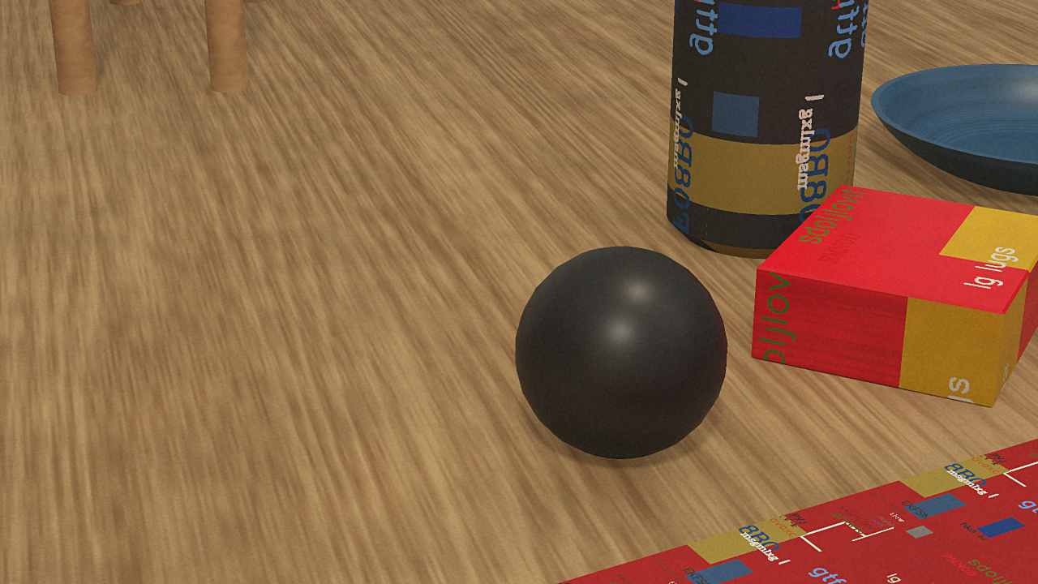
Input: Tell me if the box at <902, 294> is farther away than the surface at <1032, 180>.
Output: no
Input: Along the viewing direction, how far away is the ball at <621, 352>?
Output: about 42.6 centimetres
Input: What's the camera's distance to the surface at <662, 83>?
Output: about 78.7 centimetres
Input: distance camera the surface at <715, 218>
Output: about 58.4 centimetres
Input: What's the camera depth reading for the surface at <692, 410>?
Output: about 43.7 centimetres
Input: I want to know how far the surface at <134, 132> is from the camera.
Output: about 71.8 centimetres
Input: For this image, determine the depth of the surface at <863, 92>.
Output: about 77.6 centimetres
